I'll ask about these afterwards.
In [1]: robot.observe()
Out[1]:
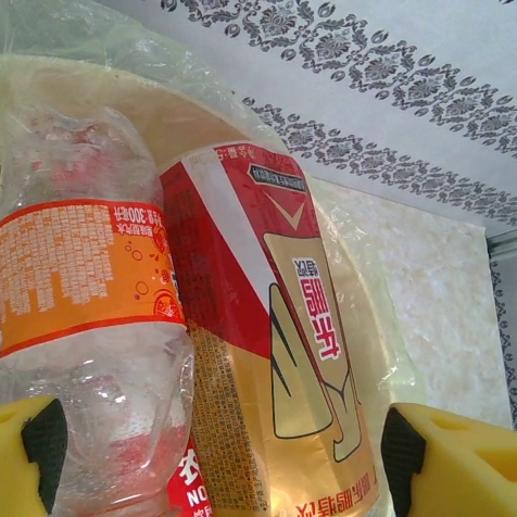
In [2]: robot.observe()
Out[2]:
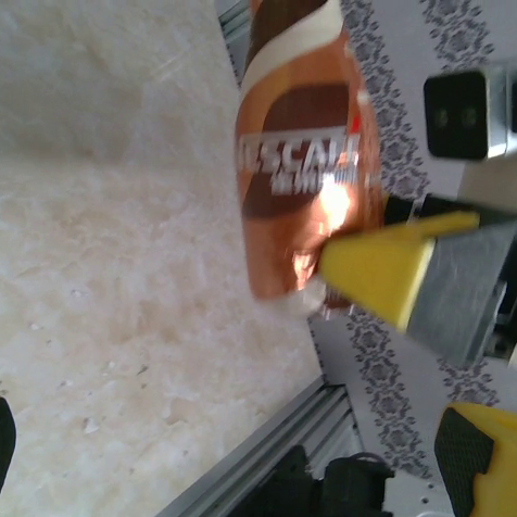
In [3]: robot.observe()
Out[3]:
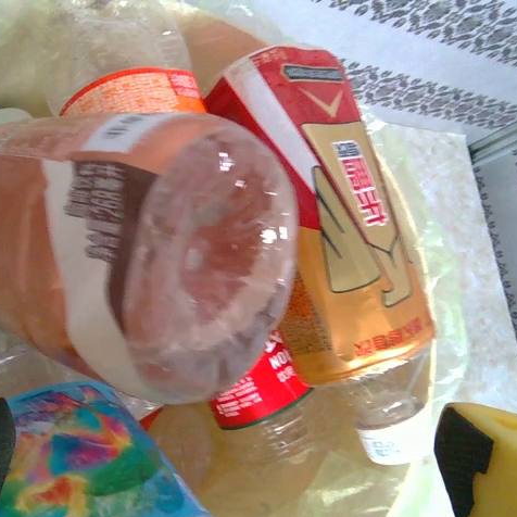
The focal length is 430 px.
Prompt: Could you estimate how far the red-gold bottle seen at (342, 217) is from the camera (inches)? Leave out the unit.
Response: 6.7

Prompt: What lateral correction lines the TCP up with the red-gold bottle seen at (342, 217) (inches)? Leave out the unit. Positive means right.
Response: 1.8

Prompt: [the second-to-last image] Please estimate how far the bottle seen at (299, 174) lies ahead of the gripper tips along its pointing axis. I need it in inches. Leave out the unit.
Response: 3.4

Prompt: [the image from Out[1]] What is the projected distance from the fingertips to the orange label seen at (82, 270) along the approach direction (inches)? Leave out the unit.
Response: 1.6

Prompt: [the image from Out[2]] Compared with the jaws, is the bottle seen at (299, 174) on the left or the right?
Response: right

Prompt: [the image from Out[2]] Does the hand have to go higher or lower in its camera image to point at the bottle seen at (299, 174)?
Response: up

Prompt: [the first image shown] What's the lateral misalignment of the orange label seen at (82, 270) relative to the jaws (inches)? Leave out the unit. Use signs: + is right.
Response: -1.6

